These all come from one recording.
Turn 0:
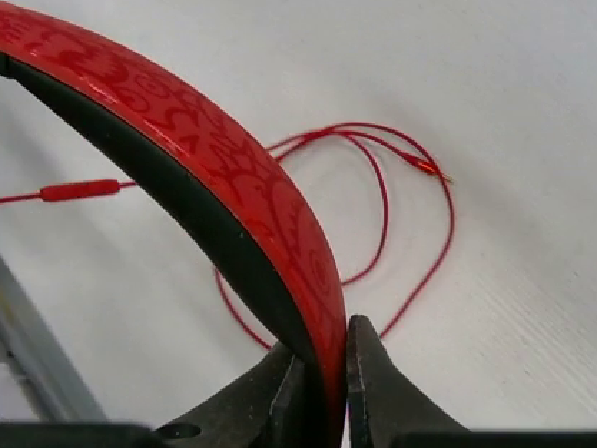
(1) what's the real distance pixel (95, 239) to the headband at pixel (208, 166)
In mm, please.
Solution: Around 375 mm.
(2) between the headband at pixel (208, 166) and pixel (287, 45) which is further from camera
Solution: Pixel (287, 45).
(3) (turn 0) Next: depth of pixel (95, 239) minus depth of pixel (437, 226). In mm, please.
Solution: Around 79 mm.
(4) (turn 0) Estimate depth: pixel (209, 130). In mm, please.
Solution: Around 113 mm.
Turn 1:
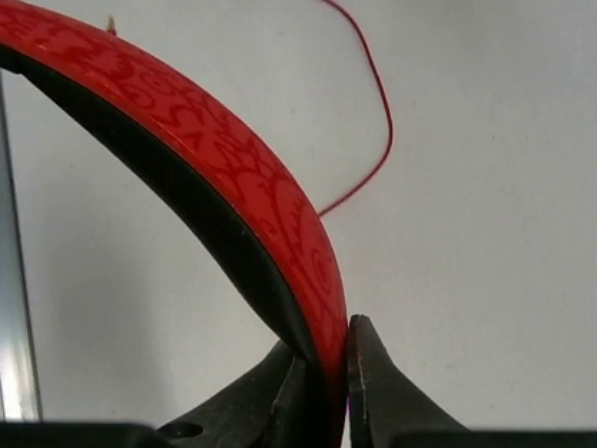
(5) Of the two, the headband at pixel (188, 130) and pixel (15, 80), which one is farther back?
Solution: Pixel (15, 80).
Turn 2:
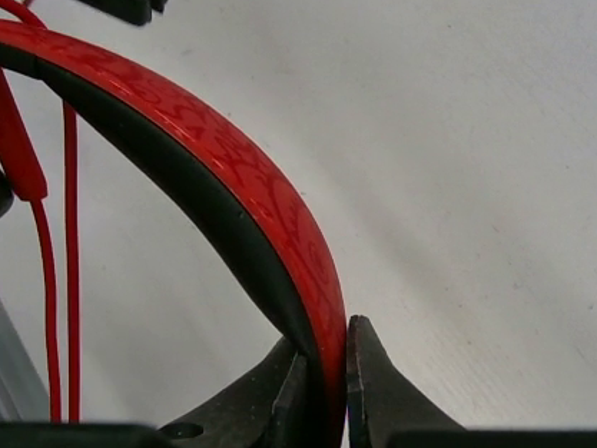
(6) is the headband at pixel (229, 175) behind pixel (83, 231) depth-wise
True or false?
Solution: False.
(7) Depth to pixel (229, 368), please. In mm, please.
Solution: Around 355 mm.
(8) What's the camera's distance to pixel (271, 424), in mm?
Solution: Around 83 mm.
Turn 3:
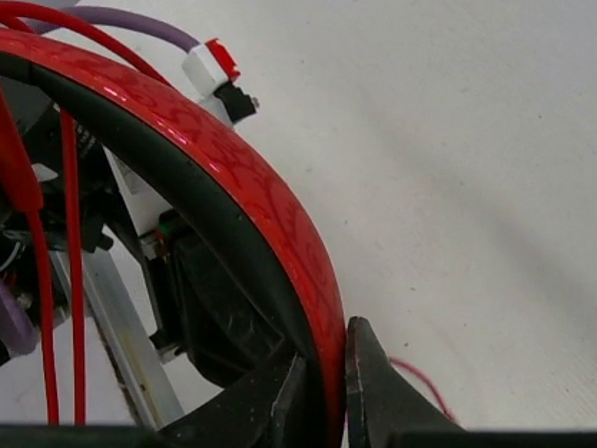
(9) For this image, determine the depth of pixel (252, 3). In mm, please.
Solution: Around 634 mm.
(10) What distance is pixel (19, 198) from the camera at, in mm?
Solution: Around 154 mm.
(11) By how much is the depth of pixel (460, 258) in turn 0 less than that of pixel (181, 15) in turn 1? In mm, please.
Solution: 101 mm.
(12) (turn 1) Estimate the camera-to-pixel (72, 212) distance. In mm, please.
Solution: Around 407 mm.
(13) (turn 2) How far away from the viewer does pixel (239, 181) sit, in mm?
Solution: Around 109 mm.
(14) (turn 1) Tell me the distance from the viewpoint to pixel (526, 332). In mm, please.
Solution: Around 444 mm.
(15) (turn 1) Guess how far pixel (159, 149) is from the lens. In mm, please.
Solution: Around 104 mm.
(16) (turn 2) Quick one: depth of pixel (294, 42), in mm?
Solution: Around 438 mm.
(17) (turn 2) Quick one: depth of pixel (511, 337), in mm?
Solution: Around 335 mm.
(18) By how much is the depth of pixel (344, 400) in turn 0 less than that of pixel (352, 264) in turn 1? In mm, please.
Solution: 311 mm.
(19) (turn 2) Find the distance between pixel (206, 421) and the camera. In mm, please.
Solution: Around 84 mm.
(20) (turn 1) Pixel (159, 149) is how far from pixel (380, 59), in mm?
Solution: Around 416 mm.
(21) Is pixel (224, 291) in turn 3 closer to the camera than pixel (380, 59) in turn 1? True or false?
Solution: True.
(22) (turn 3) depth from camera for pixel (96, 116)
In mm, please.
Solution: Around 114 mm.
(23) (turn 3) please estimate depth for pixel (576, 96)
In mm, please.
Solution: Around 429 mm.
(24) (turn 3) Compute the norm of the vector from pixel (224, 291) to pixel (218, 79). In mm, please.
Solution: Around 95 mm.
